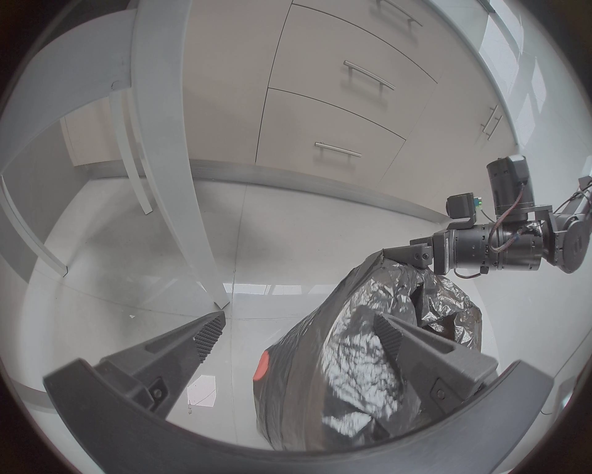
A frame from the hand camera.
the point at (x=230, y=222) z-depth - 44 centimetres
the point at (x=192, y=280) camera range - 31 centimetres
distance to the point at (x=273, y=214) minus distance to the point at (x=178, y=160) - 43 centimetres
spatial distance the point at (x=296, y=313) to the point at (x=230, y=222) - 30 centimetres
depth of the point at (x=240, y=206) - 49 centimetres
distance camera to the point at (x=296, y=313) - 34 centimetres
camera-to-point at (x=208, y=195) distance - 49 centimetres
